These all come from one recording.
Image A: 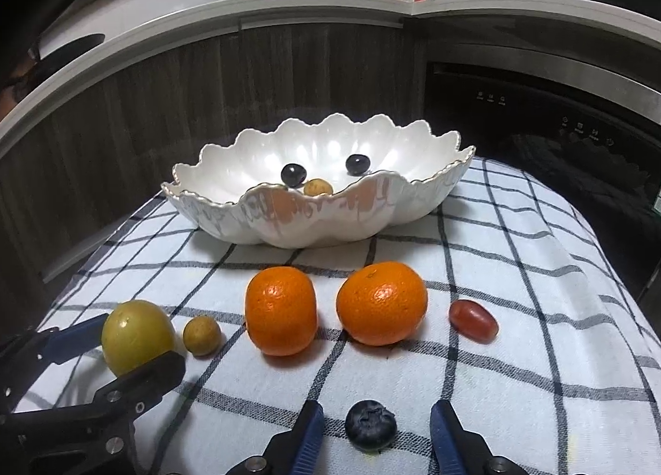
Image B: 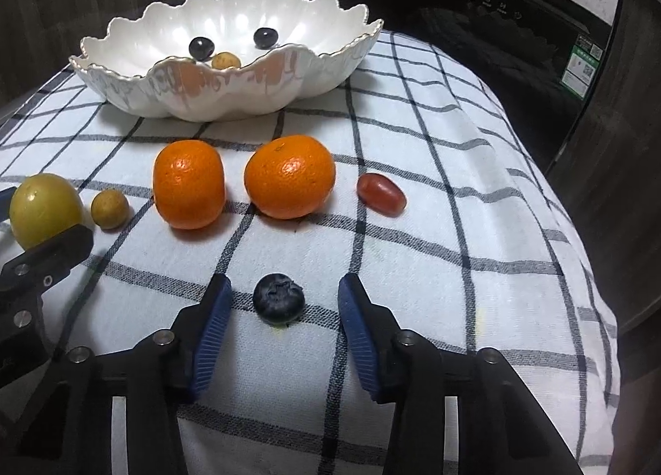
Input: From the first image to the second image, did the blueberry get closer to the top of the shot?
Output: yes
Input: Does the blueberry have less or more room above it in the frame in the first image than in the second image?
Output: more
